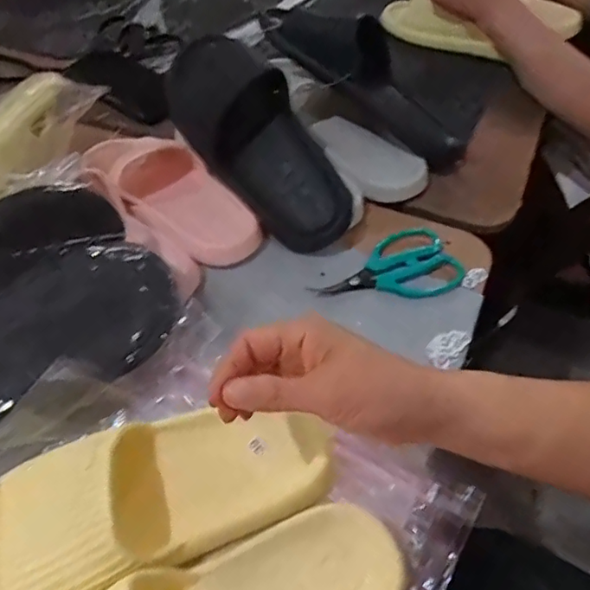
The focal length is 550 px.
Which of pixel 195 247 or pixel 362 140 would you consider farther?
pixel 362 140

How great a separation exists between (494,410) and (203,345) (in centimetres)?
24.8

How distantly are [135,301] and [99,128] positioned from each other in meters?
0.36

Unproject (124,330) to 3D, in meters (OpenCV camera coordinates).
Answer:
(-0.135, 0.028, 0.435)

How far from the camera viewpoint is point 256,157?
1.822 feet

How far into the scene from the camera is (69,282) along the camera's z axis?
0.42 m

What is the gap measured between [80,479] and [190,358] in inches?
5.55

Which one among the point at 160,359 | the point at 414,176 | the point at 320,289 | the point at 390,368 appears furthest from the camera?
the point at 414,176

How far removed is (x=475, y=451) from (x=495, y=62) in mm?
665

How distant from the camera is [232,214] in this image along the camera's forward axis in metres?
0.57

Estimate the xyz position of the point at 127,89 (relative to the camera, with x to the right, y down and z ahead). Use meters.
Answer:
(-0.230, -0.283, 0.757)

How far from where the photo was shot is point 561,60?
2.400 ft

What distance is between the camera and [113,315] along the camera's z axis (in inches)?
17.10

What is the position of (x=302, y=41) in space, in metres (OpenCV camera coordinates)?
(0.008, -0.290, 0.631)

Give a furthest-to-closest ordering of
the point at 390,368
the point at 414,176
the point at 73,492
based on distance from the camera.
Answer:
the point at 414,176, the point at 73,492, the point at 390,368

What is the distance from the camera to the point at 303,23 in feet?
2.08

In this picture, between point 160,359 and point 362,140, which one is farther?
point 362,140

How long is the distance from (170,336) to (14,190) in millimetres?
180

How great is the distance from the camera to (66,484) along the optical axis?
335 millimetres

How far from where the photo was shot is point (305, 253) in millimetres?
553

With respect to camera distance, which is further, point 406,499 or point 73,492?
point 406,499

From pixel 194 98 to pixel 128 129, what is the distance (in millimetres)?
196

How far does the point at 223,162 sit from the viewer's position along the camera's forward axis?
557 mm
